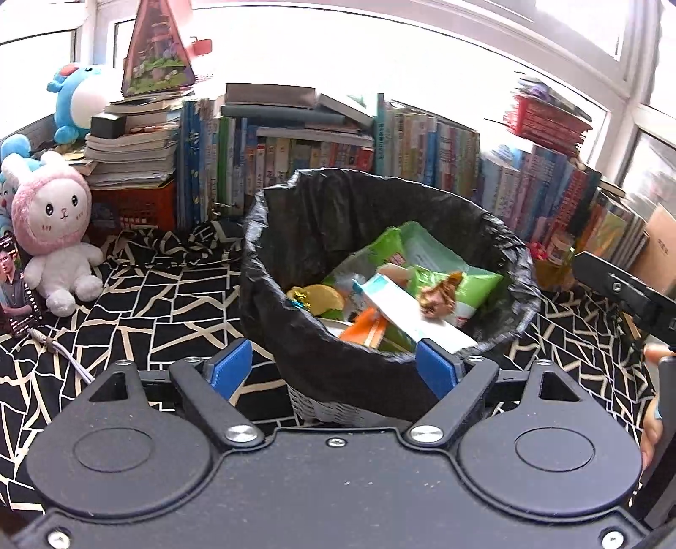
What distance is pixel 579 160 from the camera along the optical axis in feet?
1.729

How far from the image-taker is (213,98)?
44.9cm

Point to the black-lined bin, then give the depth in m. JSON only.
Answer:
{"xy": [321, 338], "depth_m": 0.176}

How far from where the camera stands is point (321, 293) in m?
0.397

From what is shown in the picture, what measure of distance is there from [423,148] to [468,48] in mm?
292

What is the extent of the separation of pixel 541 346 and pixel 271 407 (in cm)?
49.5

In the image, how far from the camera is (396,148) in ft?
1.829

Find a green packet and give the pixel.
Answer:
(431, 262)

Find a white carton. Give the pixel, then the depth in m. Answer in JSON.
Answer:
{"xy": [406, 313], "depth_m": 0.264}

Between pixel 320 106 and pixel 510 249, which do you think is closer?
pixel 510 249

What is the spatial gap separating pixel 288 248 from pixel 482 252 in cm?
21.7

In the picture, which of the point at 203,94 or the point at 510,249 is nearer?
the point at 510,249

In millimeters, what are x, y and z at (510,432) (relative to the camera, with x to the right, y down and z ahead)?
(38, 37, 54)

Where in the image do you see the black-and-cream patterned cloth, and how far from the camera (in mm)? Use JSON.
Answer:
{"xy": [140, 304], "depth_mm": 441}

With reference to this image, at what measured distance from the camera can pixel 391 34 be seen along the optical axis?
1.759 feet

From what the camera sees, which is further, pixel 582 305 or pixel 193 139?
pixel 582 305

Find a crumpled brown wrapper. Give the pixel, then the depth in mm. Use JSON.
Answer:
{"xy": [437, 296], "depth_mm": 269}

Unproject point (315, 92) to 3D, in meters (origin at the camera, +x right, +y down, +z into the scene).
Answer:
(-0.034, -0.291, 0.475)

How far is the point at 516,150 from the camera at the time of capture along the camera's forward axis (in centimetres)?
51.0

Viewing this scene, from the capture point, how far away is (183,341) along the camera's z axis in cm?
40.4

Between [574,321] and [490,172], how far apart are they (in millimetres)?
401

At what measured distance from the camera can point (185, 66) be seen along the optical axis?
43.9 centimetres
